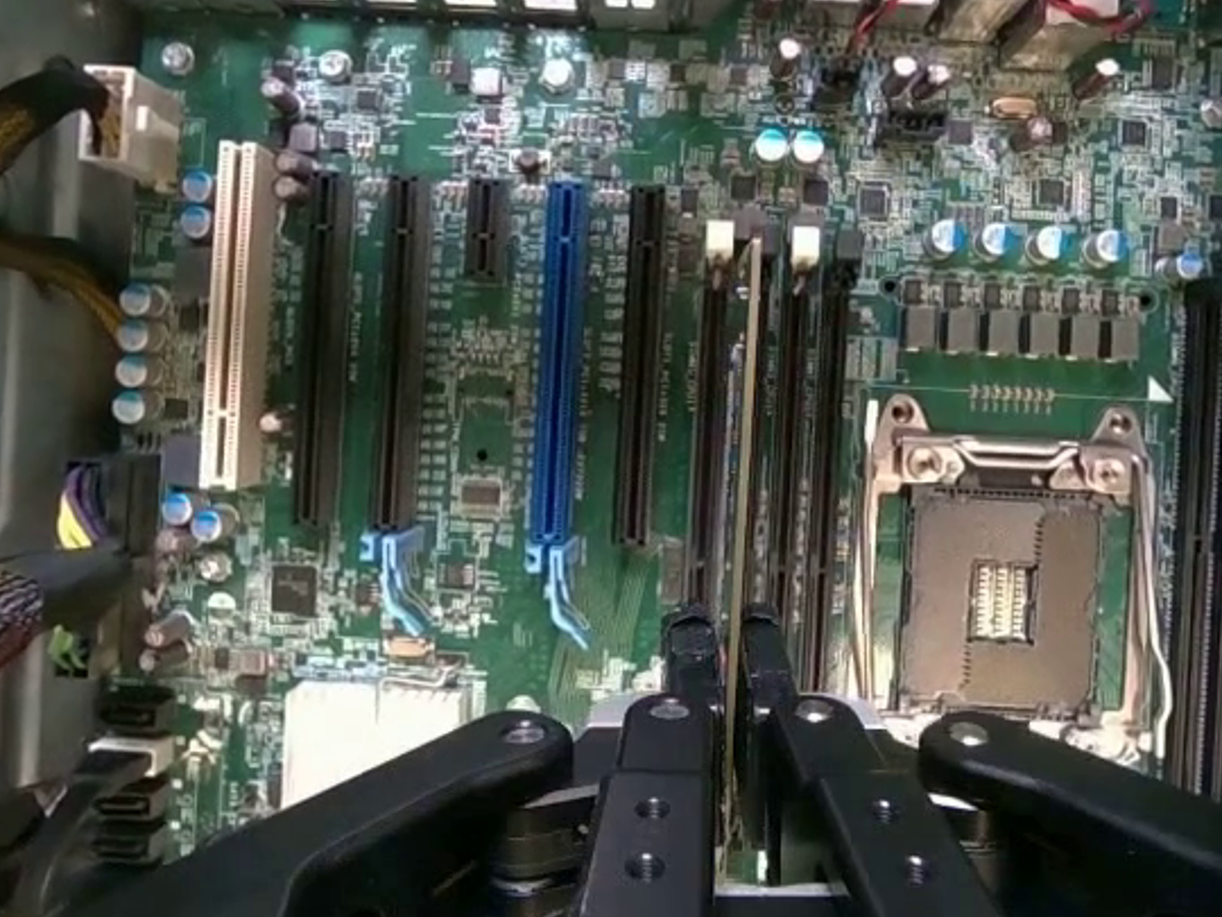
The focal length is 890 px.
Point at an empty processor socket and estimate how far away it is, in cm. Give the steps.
Position in the image: (1012, 596)
Opposite edges: (908, 598), (1093, 607)
Apparent span = sqrt((1093 - 908)**2 + (607 - 598)**2) = 185 px
Real span ~ 4.8 cm
Depth = focal length * real span / apparent span = 890 * 4.8 / 185 = 23.1 cm
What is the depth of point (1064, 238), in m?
0.221
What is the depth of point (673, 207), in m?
0.230
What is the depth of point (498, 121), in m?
0.231
